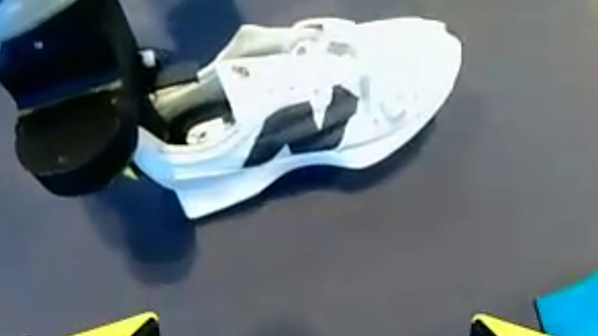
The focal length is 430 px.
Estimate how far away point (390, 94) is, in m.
0.330
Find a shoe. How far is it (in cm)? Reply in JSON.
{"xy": [319, 92], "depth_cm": 30.9}
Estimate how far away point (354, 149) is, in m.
0.351
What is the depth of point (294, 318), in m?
0.356
